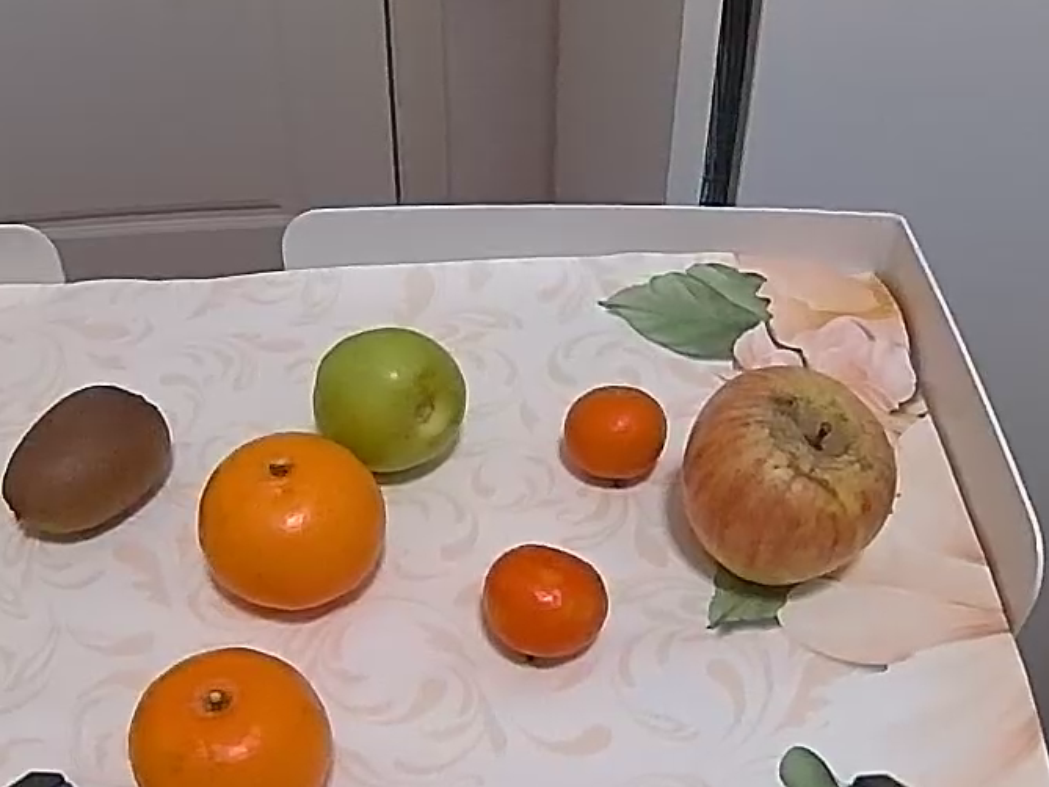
For the kiwi at (101, 447) to come late in a sideways sweep across the picture, which side should the sweep start on, left or right?

right

Suppose the robot picks up the kiwi at (101, 447), then the large reddish-yellow apple at (789, 469). Which way does its hand move between the picks, right or left?

right

Does the left side of the frame lie nearer to the large reddish-yellow apple at (789, 469) than the right side does?

no

